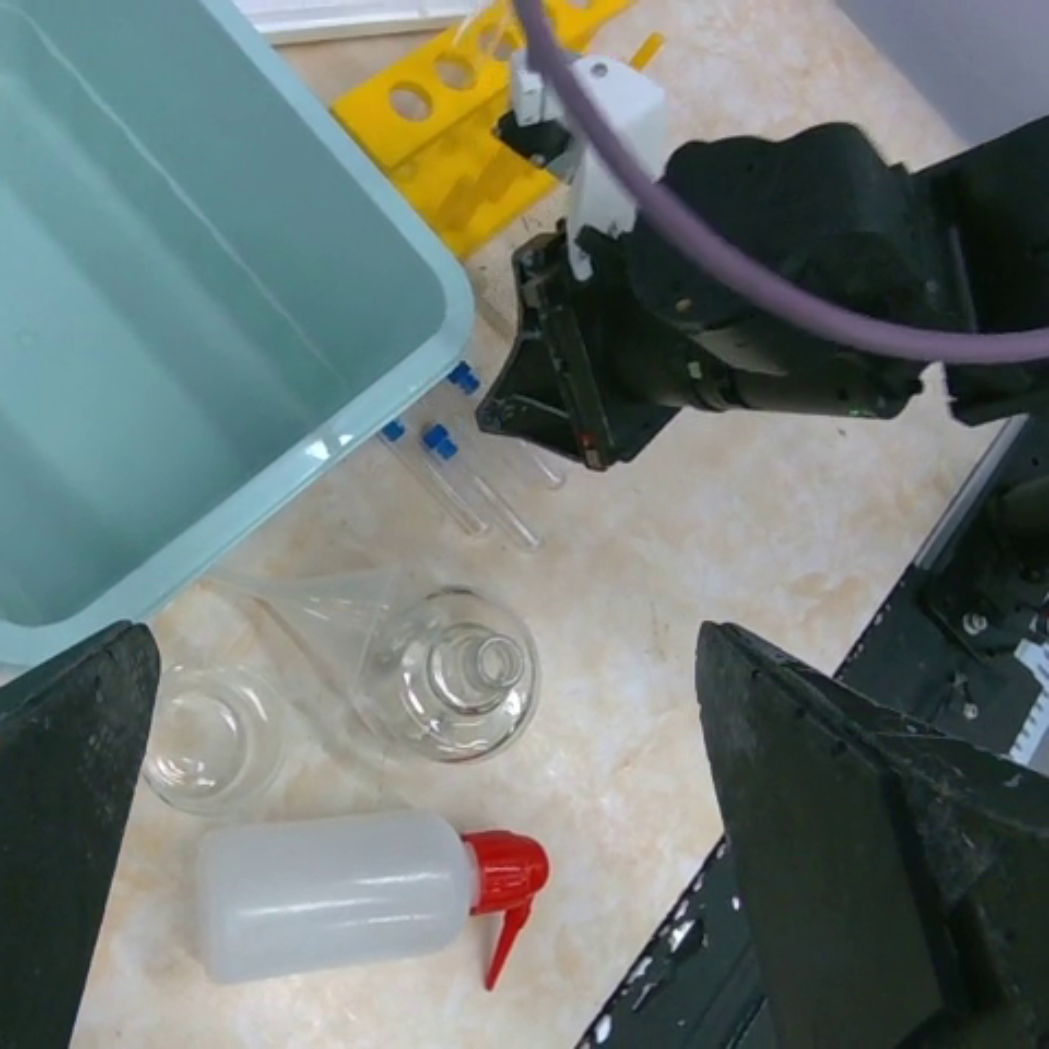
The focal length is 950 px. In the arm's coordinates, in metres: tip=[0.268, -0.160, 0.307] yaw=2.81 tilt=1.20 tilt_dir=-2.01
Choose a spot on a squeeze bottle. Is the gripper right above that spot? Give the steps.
Squeeze bottle: pixel (346, 890)
Spot straight below the gripper: (240, 763)
Gap right in the picture ≈ 0.040 m
Gap up in the picture ≈ -0.051 m
Picture right, in the arm's axes = (cos(yaw), sin(yaw)) = (cos(2.81), sin(2.81)) = (-0.946, 0.326)
Picture up, in the arm's axes = (-sin(yaw), cos(yaw)) = (-0.326, -0.946)
Move = gap right × picture right + gap up × picture up = 0.040 × (-0.946, 0.326) + (-0.051) × (-0.326, -0.946) = (-0.021, 0.061) m
Goal = tip + move = (0.268, -0.160) + (-0.021, 0.061) = (0.247, -0.099) m
Distance to move = √((-0.021)² + 0.061²) = 0.065 m
Lined up (within 0.02 m)? 0.065 ≥ 0.02, so no
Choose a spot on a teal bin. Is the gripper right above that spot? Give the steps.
Teal bin: pixel (9, 230)
Spot straight below the gripper: (240, 763)
Gap right in the picture ≈ -0.126 m
Gap up in the picture ≈ 0.240 m
Picture right, in the arm's axes = (cos(yaw), sin(yaw)) = (cos(2.81), sin(2.81)) = (-0.946, 0.326)
Picture up, in the arm's axes = (-sin(yaw), cos(yaw)) = (-0.326, -0.946)
Move = gap right × picture right + gap up × picture up = -0.126 × (-0.946, 0.326) + 0.240 × (-0.326, -0.946) = (0.041, -0.268) m
Goal = tip + move = (0.268, -0.160) + (0.041, -0.268) = (0.309, -0.428) m
Distance to move = √(0.041² + (-0.268)²) = 0.271 m
Lined up (within 0.02 m)? 0.271 ≥ 0.02, so no
